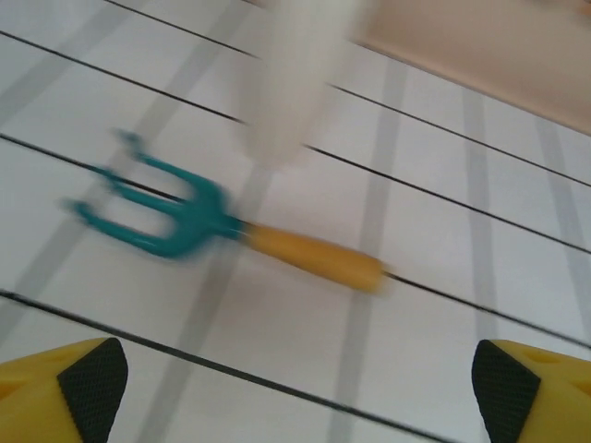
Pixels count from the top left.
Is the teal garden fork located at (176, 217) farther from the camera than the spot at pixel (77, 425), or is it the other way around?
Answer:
teal garden fork located at (176, 217)
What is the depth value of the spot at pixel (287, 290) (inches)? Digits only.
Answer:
9.9
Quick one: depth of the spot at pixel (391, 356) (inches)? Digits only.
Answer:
9.6
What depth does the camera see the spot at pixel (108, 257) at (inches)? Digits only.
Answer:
9.2
